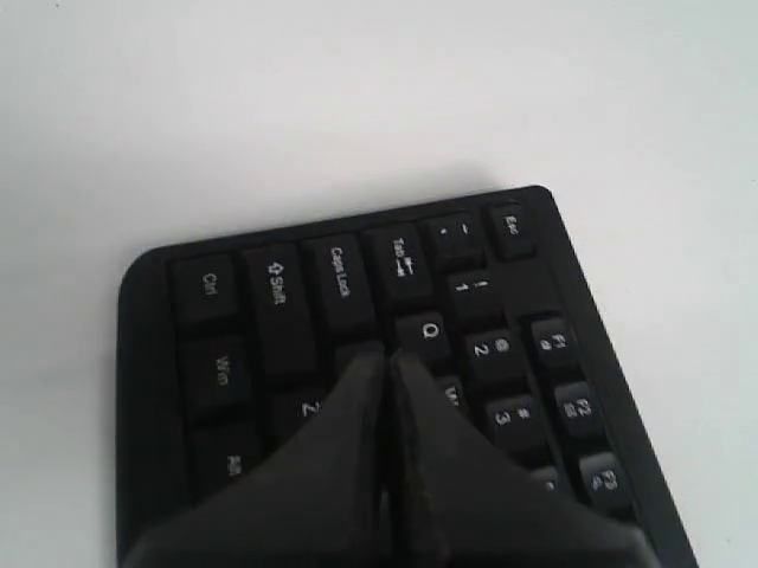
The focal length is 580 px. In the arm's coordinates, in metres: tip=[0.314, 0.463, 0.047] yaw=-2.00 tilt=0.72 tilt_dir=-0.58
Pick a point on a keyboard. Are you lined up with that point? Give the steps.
Keyboard: at (241, 328)
Where the gripper would land if it went straight down: (352, 439)
Gap right in the picture ~ -0.034 m
Gap up in the picture ~ 0.028 m
Picture right, in the arm's axes = (cos(yaw), sin(yaw)) = (cos(-2.00), sin(-2.00)) = (-0.416, -0.909)
Picture up, in the arm's axes = (-sin(yaw), cos(yaw)) = (0.909, -0.416)
Move = gap right * picture right + gap up * picture up = -0.034 * (-0.416, -0.909) + 0.028 * (0.909, -0.416) = (0.040, 0.019) m
New position = tip + move = (0.314, 0.463) + (0.040, 0.019) = (0.354, 0.482) m
Length of the move = sqrt(0.040**2 + 0.019**2) = 0.044 m
Lined up (within 0.02 m)? 0.044 >= 0.02, so no
